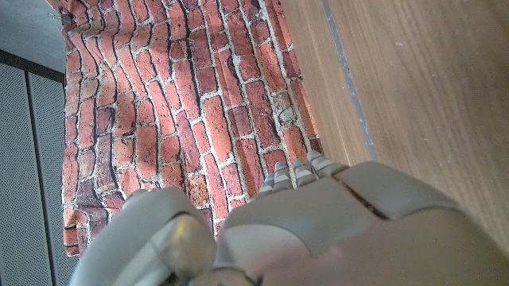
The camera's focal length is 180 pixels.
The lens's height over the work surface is 5.1 inches.
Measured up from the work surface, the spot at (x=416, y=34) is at 0.0 inches.
